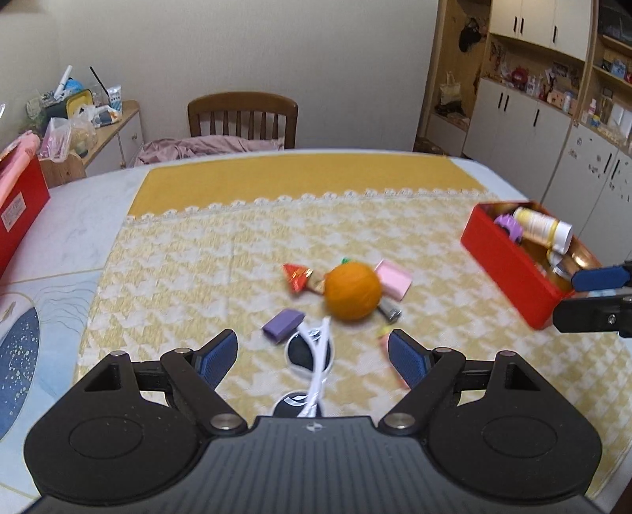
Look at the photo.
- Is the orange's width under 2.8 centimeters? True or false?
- false
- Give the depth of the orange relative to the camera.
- Its depth is about 25.4 centimeters.
